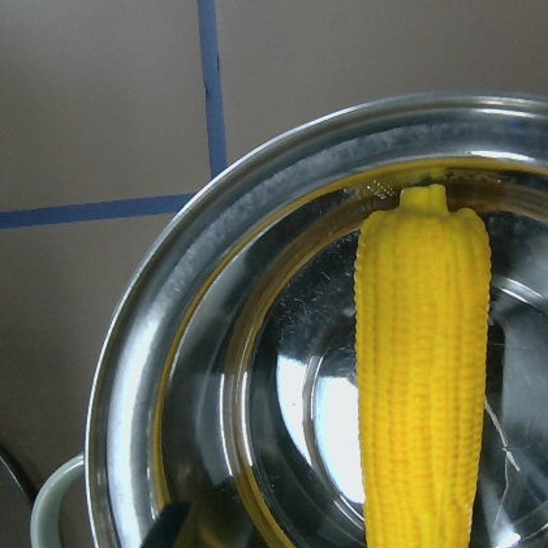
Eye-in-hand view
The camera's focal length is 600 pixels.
### How long is a straight line from the fingertips to the lid near x=225, y=397?
about 0.119 m

### Distance of the corn near x=422, y=280 from the gripper fingertips?
about 0.092 m

